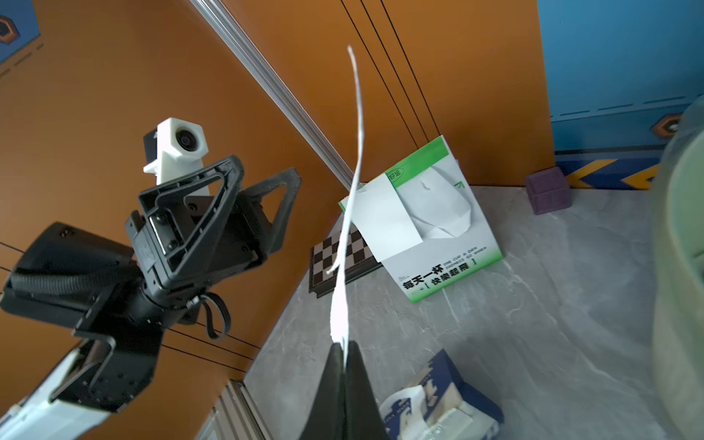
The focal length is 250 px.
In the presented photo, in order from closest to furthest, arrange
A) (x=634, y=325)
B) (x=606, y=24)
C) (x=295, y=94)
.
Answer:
(x=606, y=24)
(x=634, y=325)
(x=295, y=94)

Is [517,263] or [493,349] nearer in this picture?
[493,349]

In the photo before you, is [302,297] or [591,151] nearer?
[591,151]

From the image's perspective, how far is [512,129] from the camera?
1.553 ft

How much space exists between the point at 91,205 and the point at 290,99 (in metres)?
0.534

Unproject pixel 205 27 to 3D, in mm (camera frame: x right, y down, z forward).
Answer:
(-348, -437, 616)

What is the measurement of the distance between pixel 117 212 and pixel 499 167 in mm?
858

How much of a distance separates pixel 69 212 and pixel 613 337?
3.148 feet

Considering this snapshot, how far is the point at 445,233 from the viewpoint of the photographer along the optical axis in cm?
42.4

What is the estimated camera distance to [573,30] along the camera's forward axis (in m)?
0.327

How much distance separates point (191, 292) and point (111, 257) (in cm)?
7.0

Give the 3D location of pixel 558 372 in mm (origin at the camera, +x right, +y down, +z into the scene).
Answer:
(308, 211, 353)

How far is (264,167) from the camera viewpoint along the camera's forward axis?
0.747 metres

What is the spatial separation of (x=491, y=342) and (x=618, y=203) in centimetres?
31.3

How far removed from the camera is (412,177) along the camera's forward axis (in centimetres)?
39.9

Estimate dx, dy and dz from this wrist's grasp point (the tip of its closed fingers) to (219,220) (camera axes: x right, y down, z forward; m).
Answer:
(-0.082, -0.047, 0.065)

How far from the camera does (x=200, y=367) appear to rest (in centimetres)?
69.1

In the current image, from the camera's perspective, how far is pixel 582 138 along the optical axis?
421mm

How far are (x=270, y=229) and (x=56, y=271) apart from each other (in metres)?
0.154

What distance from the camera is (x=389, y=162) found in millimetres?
763

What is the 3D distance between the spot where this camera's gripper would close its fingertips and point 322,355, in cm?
58.1

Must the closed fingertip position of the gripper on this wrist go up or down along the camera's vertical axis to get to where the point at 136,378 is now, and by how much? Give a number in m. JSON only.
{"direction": "down", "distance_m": 0.090}

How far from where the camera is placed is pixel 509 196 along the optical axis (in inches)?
21.63

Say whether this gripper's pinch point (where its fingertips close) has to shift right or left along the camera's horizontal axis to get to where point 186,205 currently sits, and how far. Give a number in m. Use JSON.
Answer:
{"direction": "left", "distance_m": 0.123}

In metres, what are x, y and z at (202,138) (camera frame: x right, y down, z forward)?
(-0.137, -0.068, 0.237)

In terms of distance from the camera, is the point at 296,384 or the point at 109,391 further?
the point at 296,384

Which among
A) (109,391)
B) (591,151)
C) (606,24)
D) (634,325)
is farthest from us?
(591,151)
